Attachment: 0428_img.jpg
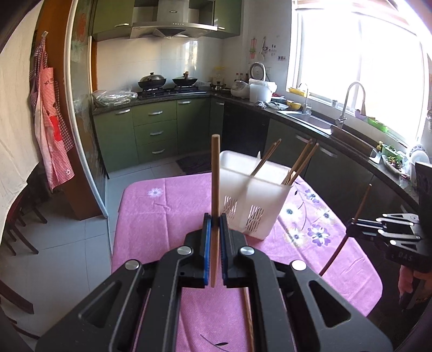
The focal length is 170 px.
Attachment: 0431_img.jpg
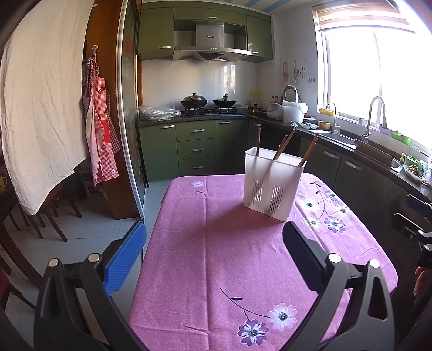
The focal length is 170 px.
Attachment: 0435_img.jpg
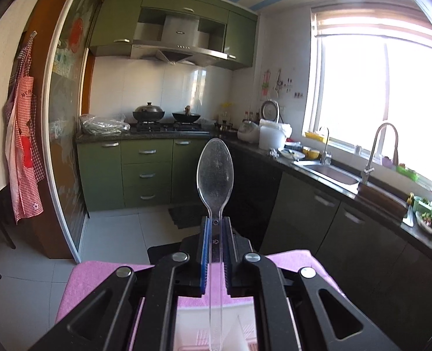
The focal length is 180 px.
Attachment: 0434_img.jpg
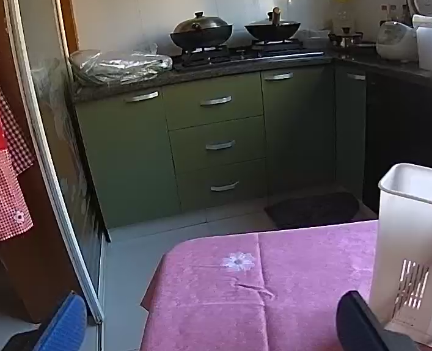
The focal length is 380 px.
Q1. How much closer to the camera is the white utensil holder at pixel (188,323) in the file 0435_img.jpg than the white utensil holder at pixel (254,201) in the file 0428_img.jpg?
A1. 0.17 m.

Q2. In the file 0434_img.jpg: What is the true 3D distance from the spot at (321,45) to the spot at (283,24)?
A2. 0.37 m.

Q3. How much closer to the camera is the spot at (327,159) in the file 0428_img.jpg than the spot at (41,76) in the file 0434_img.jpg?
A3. 0.43 m.

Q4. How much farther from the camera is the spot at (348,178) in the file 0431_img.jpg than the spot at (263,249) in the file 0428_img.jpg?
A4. 0.45 m.

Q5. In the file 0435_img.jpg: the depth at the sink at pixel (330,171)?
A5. 1.08 m.

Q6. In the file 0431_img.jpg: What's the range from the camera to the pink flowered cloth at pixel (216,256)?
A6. 0.31 m.

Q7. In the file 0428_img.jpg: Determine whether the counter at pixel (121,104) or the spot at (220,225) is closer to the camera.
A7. The spot at (220,225).

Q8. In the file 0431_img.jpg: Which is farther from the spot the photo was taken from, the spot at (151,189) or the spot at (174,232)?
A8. The spot at (151,189).

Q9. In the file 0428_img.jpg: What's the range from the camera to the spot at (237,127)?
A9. 1.48 m.

